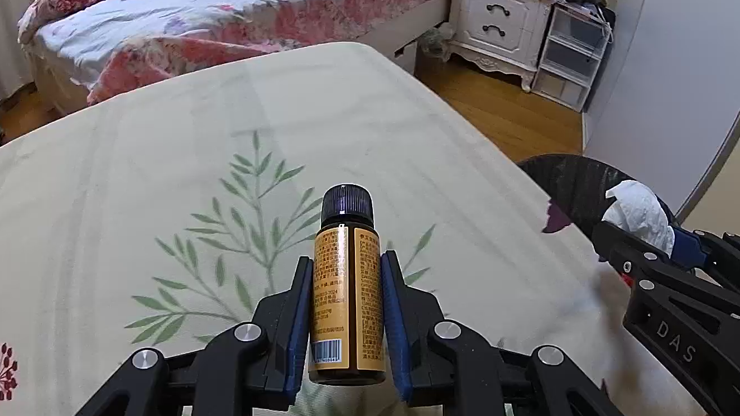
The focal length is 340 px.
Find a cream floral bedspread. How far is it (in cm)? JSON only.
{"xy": [174, 198], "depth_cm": 20.7}
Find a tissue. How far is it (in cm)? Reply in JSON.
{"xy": [639, 211], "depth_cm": 12.3}
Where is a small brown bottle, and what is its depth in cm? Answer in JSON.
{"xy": [346, 298], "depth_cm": 9.6}
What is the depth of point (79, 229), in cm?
18.4
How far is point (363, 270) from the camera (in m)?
0.104
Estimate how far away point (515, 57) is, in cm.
156.2
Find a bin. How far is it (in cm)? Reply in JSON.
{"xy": [570, 181], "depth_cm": 35.5}
